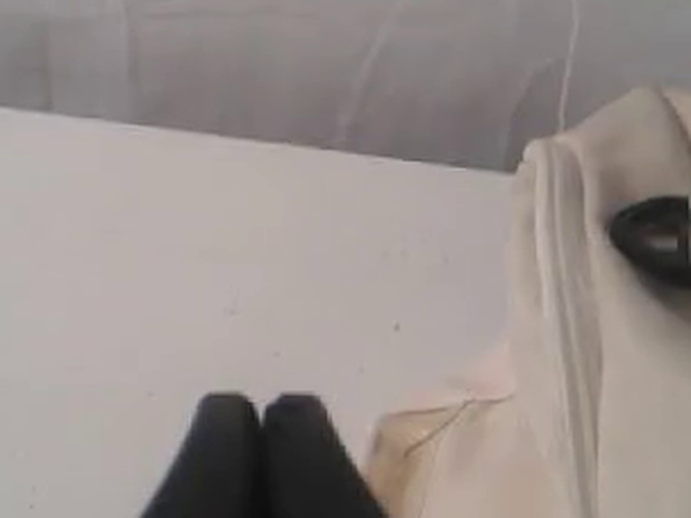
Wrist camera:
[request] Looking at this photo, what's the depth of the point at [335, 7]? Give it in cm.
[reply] 77.3
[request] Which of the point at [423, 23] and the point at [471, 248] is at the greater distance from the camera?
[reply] point at [423, 23]
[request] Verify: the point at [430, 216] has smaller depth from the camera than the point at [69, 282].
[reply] Nope.
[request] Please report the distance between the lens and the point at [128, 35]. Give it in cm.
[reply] 79.4
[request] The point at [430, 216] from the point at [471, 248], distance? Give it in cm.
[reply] 4.1
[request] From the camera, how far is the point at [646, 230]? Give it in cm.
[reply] 29.6
